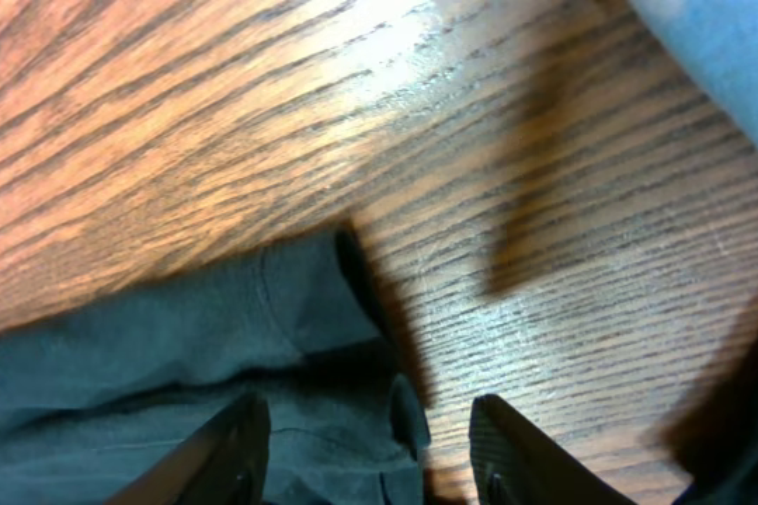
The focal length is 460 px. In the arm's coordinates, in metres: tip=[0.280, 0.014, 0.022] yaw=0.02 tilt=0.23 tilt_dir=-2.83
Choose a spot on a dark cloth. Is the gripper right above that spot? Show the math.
Dark cloth: pixel (61, 404)
Going straight down, the gripper lands at: (389, 339)
Offset right in the image ~ -0.116 m
Offset up in the image ~ -0.049 m
Image right, in the arm's axes = (cos(yaw), sin(yaw)) = (cos(0.02), sin(0.02)) = (1.000, 0.020)
Image up, in the arm's axes = (-sin(yaw), cos(yaw)) = (-0.020, 1.000)
Move = offset right * image right + offset up * image up = -0.116 * (1.000, 0.020) + (-0.049) * (-0.020, 1.000) = (-0.115, -0.051) m
Target = tip + move = (0.280, 0.014) + (-0.115, -0.051) = (0.165, -0.037) m
Distance to move = sqrt((-0.115)**2 + (-0.051)**2) = 0.126 m
Lined up (within 0.02 m)? 0.126 >= 0.02, so no
